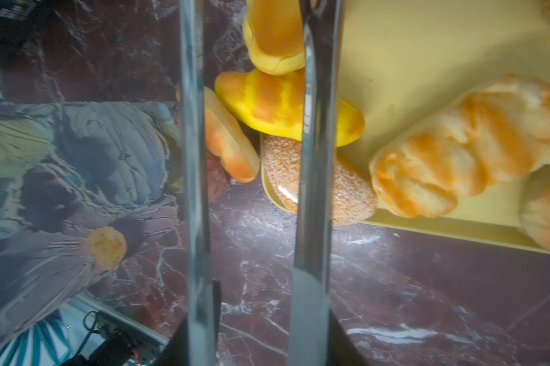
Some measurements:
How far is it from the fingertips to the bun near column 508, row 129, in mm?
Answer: 168 millimetres in a straight line.
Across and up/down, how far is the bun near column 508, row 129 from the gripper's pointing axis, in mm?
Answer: The gripper should go 148 millimetres right and 47 millimetres up.
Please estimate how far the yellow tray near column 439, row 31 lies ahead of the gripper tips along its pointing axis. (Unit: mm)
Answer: Estimated 127 millimetres.
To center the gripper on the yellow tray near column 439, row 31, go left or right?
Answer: Right, that's it.
